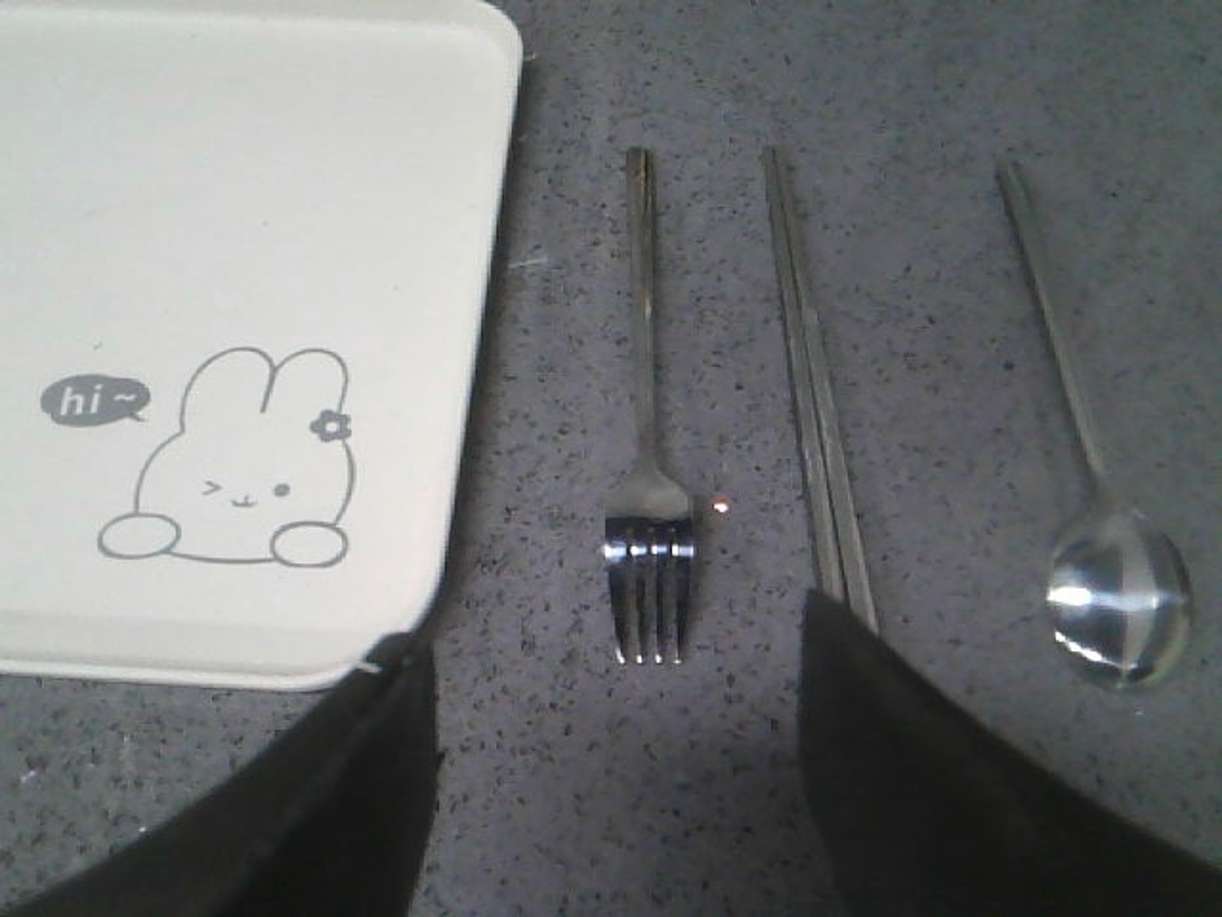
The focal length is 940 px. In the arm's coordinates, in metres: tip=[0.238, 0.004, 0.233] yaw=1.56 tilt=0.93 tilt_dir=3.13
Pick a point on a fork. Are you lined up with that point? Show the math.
Fork: at (652, 520)
Where the gripper would land, going straight down: (630, 861)
Error right in the picture: about 0.008 m
Error up in the picture: about 0.082 m
Picture right, in the arm's axes = (cos(yaw), sin(yaw)) = (cos(1.56), sin(1.56)) = (0.011, 1.000)
Picture up, in the arm's axes = (-sin(yaw), cos(yaw)) = (-1.000, 0.011)
Move = error right * picture right + error up * picture up = 0.008 * (0.011, 1.000) + 0.082 * (-1.000, 0.011) = (-0.082, 0.009) m
Goal = tip + move = (0.238, 0.004) + (-0.082, 0.009) = (0.156, 0.013) m
Length of the move = sqrt((-0.082)^2 + 0.009^2) = 0.082 m
Lined up (within 0.02 m)? 0.082 >= 0.02, so no
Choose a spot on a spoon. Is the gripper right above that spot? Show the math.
Spoon: at (1117, 597)
Where the gripper would land, going straight down: (630, 861)
Error right in the picture: about 0.130 m
Error up in the picture: about 0.061 m
Picture right, in the arm's axes = (cos(yaw), sin(yaw)) = (cos(1.56), sin(1.56)) = (0.011, 1.000)
Picture up, in the arm's axes = (-sin(yaw), cos(yaw)) = (-1.000, 0.011)
Move = error right * picture right + error up * picture up = 0.130 * (0.011, 1.000) + 0.061 * (-1.000, 0.011) = (-0.060, 0.131) m
Goal = tip + move = (0.238, 0.004) + (-0.060, 0.131) = (0.178, 0.135) m
Length of the move = sqrt((-0.060)^2 + 0.131^2) = 0.144 m
Lined up (within 0.02 m)? 0.144 >= 0.02, so no
